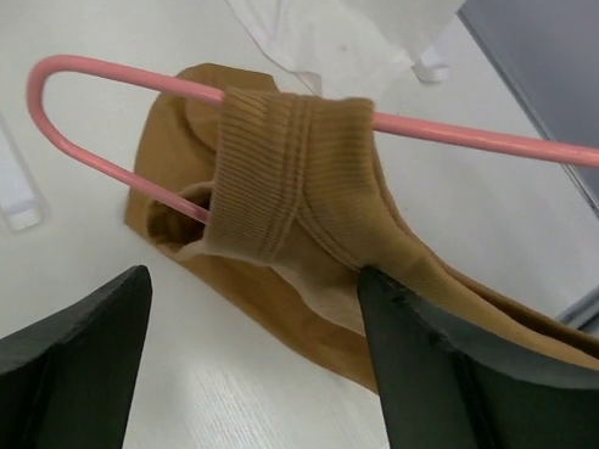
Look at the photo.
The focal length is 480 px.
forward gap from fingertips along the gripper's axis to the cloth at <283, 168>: 0.8 cm
